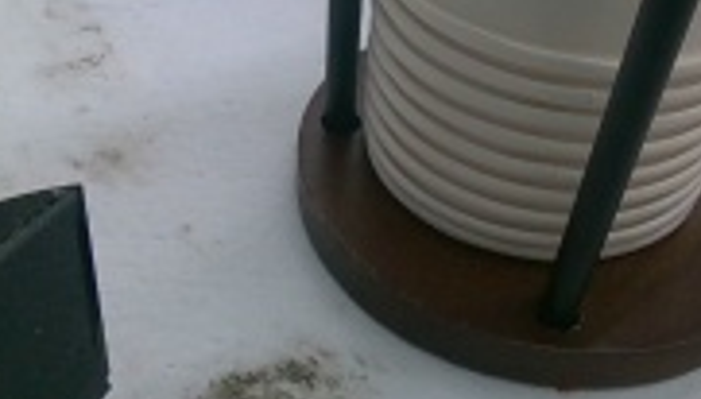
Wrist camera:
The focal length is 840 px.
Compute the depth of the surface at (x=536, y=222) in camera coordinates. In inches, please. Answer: 5.9
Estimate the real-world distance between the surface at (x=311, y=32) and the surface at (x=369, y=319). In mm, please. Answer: 103
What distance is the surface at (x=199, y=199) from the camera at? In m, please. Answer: 0.182
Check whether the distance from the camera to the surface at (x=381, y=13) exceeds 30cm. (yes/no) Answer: no
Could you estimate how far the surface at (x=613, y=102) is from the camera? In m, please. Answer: 0.115
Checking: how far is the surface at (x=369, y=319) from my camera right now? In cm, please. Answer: 15.9
